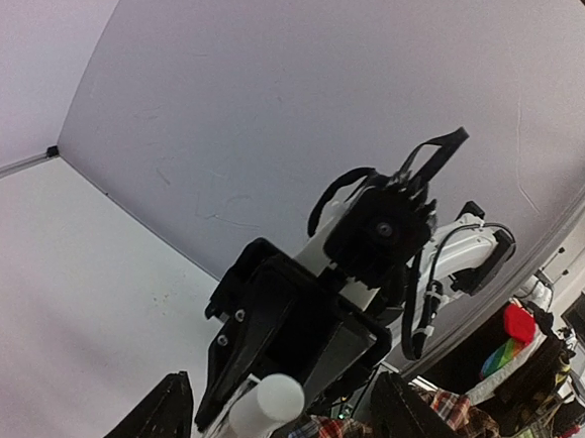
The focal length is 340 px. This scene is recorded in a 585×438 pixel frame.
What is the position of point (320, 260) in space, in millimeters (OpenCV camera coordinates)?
(15, 23, 186)

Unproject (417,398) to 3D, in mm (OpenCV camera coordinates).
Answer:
(32, 46, 77)

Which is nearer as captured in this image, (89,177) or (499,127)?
(499,127)

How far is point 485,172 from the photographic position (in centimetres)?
60.0

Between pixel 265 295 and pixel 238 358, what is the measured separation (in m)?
0.036

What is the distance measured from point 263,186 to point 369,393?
50.1cm

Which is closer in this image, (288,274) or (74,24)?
(288,274)

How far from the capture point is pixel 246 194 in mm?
682

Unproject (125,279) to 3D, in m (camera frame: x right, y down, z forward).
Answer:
(-0.298, 0.108, 0.561)

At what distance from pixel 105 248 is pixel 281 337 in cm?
53.2

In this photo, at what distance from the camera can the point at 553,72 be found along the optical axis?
0.506m

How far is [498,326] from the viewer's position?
48.90 inches

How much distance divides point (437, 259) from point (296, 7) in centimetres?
48.7

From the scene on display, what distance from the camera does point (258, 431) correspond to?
0.095 metres

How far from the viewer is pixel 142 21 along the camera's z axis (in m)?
0.578

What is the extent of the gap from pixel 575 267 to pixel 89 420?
17.822ft

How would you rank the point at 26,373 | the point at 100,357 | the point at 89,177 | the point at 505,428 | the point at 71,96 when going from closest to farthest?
the point at 26,373 < the point at 100,357 < the point at 71,96 < the point at 89,177 < the point at 505,428

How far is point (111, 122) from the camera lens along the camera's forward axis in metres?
0.664

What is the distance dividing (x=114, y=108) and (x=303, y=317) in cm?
68.3

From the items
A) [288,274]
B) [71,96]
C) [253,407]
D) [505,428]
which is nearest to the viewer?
[253,407]

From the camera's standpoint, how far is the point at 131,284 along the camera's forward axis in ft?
1.849

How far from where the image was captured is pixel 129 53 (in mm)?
606

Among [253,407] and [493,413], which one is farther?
[493,413]
